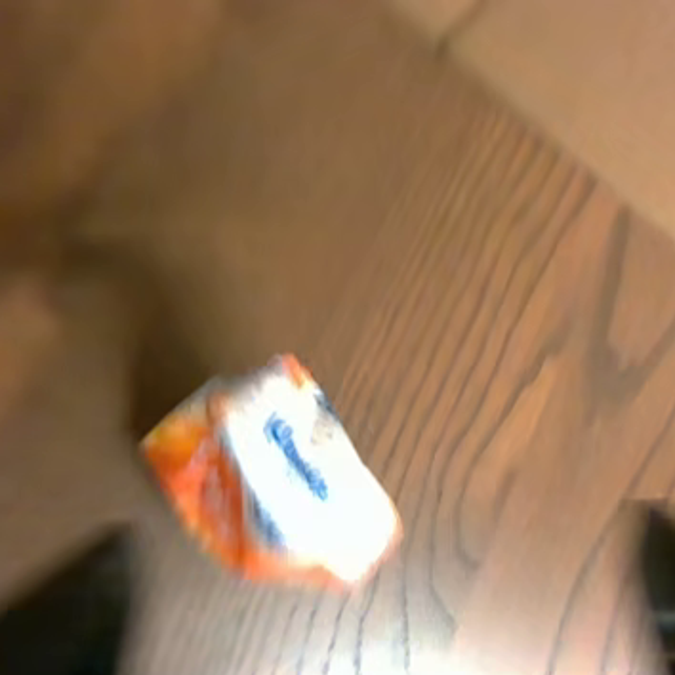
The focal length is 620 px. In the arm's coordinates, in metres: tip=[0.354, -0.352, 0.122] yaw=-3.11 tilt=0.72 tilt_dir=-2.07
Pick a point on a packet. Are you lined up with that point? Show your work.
Packet: at (241, 441)
Going straight down, the gripper lands at: (216, 500)
Offset right in the image ≈ -0.002 m
Offset up in the image ≈ 0.019 m
Image right, in the arm's axes = (cos(yaw), sin(yaw)) = (cos(-3.11), sin(-3.11)) = (-1.000, -0.032)
Image up, in the arm's axes = (-sin(yaw), cos(yaw)) = (0.032, -1.000)
Move = offset right * image right + offset up * image up = -0.002 * (-1.000, -0.032) + 0.019 * (0.032, -1.000) = (0.003, -0.019) m
New position = tip + move = (0.354, -0.352) + (0.003, -0.019) = (0.357, -0.371) m
Distance to move = sqrt(0.003^2 + (-0.019)^2) = 0.019 m
Lined up (within 0.02 m)? 0.019 < 0.02, so yes
